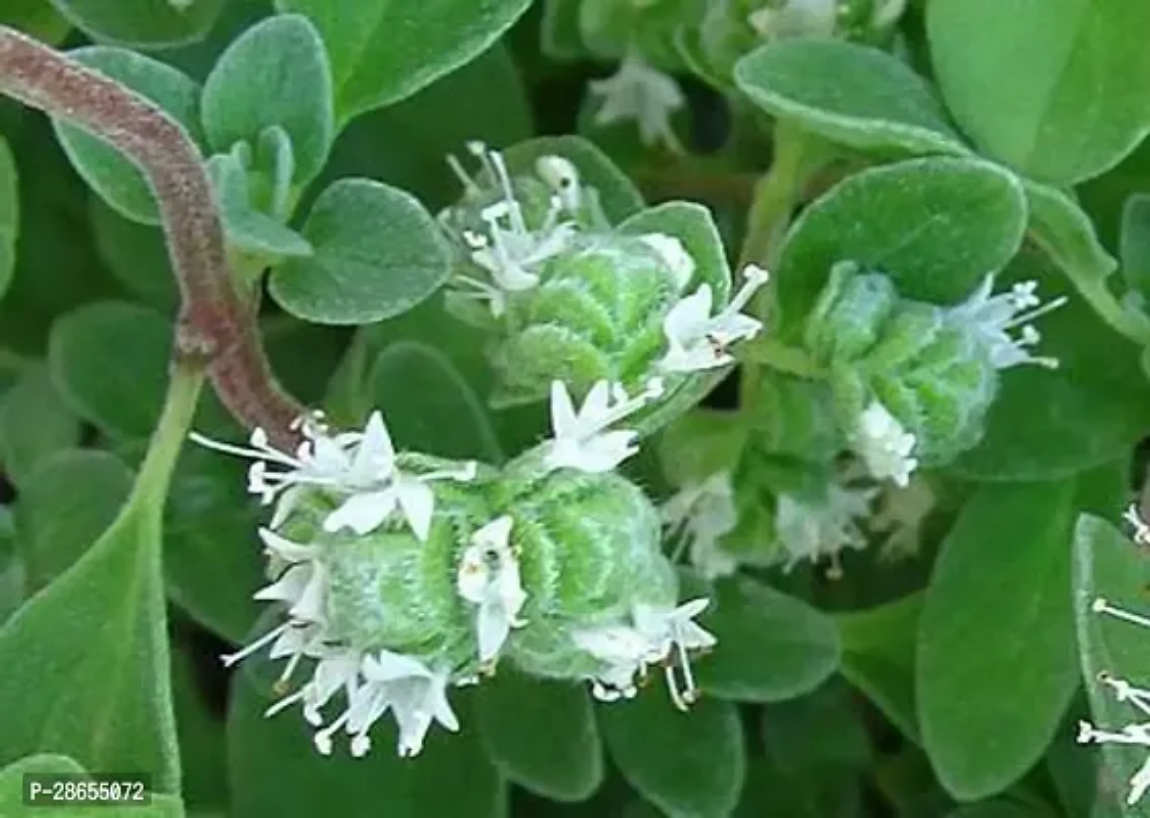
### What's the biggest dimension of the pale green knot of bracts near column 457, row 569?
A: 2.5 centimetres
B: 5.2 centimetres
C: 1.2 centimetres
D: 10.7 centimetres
C

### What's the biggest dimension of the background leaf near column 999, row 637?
1.1 centimetres.

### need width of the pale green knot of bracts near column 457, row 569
0.8 centimetres.

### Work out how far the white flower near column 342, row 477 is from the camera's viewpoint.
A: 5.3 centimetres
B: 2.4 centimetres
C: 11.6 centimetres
C

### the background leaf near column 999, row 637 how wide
0.5 centimetres.

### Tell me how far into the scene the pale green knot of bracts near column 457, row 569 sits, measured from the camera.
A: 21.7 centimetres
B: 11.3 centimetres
B

